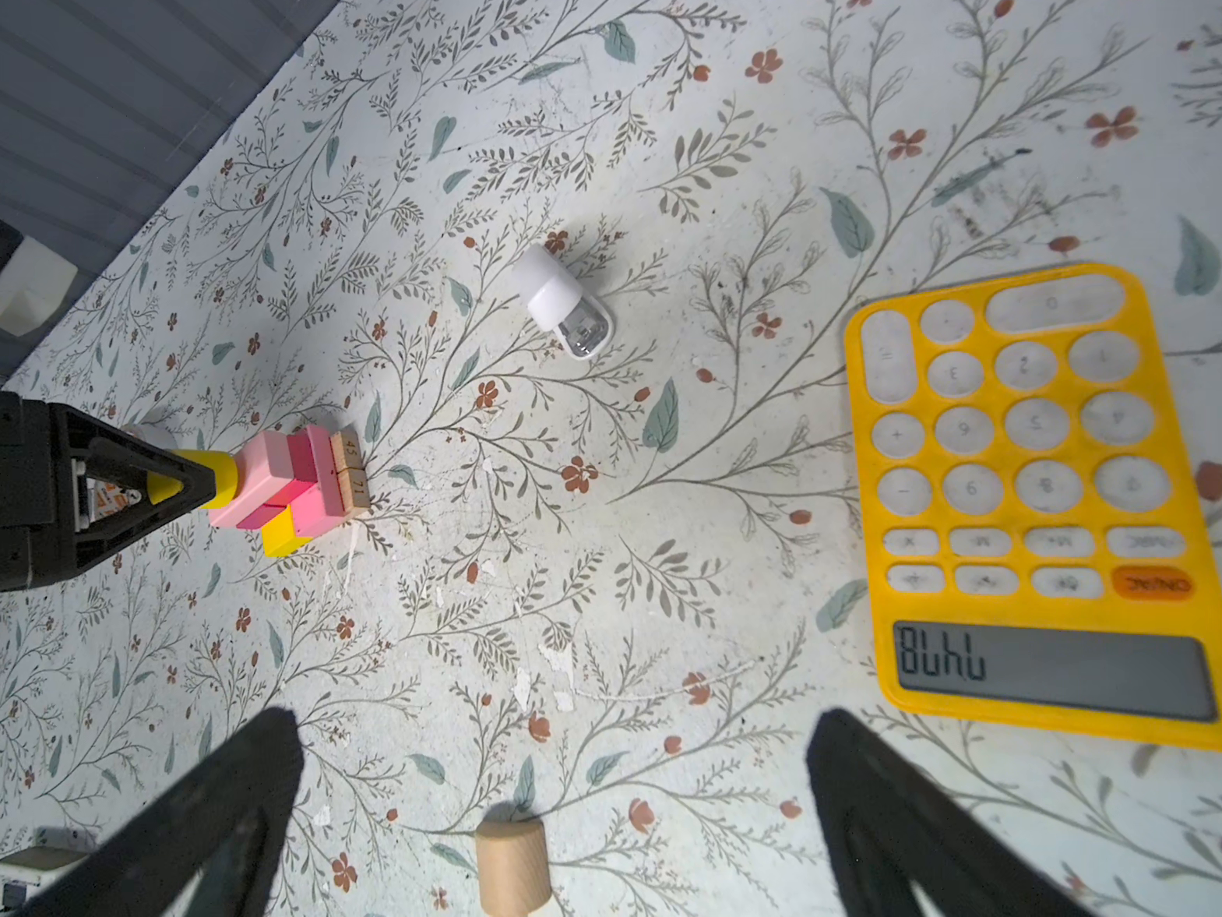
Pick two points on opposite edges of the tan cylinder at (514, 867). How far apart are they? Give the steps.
Actual size ≈ 3.2 cm
Edge pixels: (478, 871), (548, 865)
Size in the image = sqrt((548 - 478)^2 + (871 - 865)^2) = 70 px
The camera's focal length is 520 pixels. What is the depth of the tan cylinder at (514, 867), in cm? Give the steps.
Distance = focal length * actual size / size in the image = 520 * 3.2 / 70 = 23.8 cm
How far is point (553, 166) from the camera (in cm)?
30.9
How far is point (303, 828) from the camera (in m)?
0.315
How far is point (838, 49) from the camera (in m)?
0.240
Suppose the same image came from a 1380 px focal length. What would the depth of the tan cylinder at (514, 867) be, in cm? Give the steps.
Distance = focal length * actual size / size in the image = 1380 * 3.2 / 70 = 63.1 cm
